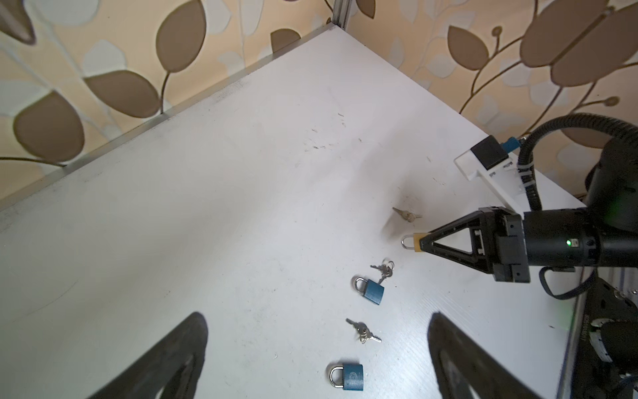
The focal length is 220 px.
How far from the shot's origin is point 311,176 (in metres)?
0.39

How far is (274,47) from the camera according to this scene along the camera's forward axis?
0.53m

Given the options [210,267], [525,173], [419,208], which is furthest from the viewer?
[419,208]

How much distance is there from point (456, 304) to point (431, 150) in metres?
0.27

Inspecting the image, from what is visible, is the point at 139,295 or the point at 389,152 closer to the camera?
the point at 139,295

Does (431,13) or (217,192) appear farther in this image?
(431,13)

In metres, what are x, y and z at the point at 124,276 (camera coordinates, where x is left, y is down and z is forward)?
(0.250, 0.092, 0.285)

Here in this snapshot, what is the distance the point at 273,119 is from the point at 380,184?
23.1 centimetres

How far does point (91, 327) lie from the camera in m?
0.26

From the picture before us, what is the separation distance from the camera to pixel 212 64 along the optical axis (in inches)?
17.05

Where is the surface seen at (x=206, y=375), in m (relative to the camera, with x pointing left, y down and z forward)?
(0.130, 0.190, 0.256)

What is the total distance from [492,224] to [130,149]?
0.52 metres

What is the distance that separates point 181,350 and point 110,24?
408mm

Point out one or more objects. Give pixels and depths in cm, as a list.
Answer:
- table (242,207): 34.6 cm

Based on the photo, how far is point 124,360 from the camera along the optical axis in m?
0.25

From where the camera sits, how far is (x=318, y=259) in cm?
33.0

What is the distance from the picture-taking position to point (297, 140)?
41.5 centimetres

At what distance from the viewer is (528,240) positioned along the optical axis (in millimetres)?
227
